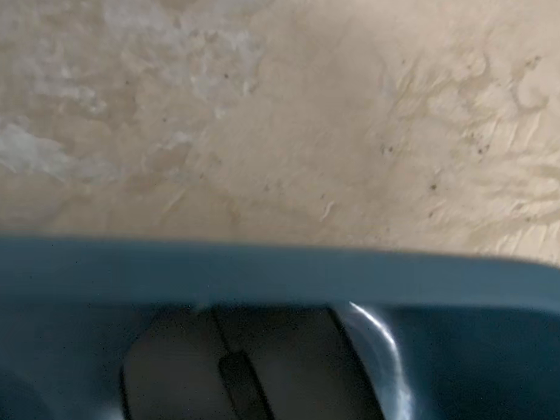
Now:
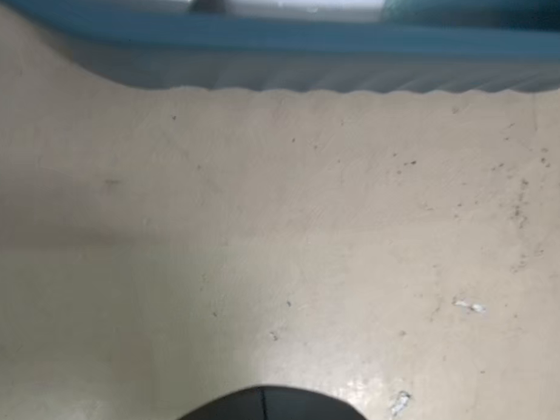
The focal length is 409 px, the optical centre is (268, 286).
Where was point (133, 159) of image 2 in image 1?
out of view
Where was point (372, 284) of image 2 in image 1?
out of view
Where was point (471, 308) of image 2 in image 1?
out of view
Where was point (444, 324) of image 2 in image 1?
out of view
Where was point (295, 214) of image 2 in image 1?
out of view
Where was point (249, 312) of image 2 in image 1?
out of view
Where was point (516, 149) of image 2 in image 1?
out of view
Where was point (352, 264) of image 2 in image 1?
out of view
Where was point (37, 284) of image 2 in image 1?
out of view
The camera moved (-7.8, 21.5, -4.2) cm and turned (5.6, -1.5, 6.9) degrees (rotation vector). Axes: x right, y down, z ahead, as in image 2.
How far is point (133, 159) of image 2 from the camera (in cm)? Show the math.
Same point in image 1: out of view, so can't triangulate
Depth by eye ~ 13.6 cm
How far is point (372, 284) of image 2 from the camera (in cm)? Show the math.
Same point in image 1: out of view, so can't triangulate
Depth by eye ~ 16.1 cm
